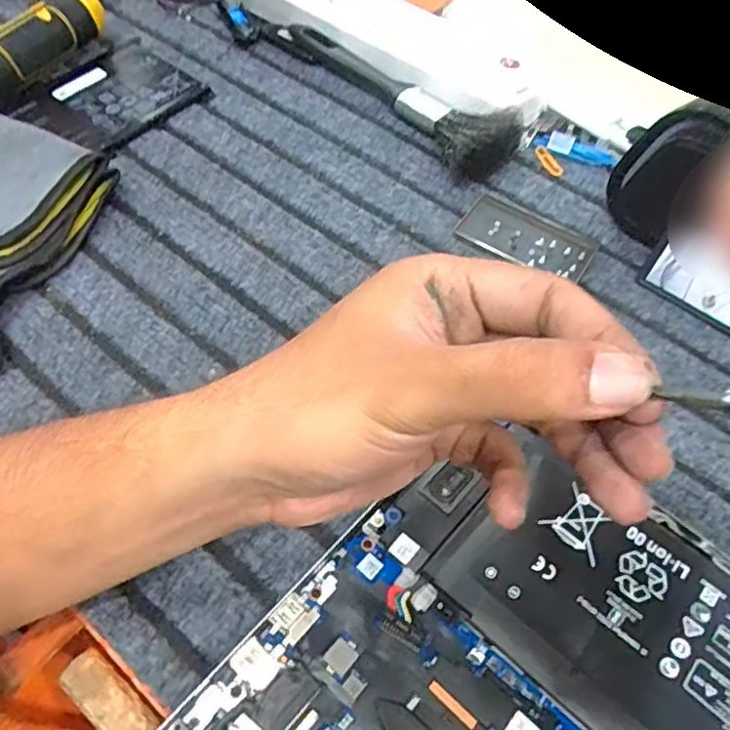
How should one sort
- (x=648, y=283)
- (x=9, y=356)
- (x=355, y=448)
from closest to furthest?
(x=355, y=448) → (x=9, y=356) → (x=648, y=283)

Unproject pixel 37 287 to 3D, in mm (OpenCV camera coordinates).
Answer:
(-184, -44, 353)

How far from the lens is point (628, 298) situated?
36.7 centimetres

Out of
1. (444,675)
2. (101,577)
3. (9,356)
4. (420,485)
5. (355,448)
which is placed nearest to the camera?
(355,448)

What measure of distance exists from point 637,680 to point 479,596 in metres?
0.065

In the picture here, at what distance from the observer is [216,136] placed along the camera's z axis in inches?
17.08

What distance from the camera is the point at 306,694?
23.5cm

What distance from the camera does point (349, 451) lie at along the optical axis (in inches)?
6.87

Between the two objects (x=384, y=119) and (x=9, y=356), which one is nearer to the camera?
(x=9, y=356)

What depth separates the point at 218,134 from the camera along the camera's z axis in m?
0.436

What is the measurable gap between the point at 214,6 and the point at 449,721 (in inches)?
21.15

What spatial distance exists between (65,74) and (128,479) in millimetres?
385

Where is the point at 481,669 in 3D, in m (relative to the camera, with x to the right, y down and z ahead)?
(0.045, 0.118, 0.242)

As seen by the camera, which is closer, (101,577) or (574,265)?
(101,577)

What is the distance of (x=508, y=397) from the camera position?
157 mm

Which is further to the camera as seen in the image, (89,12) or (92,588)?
(89,12)

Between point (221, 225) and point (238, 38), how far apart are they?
0.670 feet

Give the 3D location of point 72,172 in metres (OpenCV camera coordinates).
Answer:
(-0.179, -0.118, 0.384)

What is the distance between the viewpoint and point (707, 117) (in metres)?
0.339

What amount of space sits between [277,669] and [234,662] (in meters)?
0.017

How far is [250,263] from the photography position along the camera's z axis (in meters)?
0.371

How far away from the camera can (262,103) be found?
17.97 inches
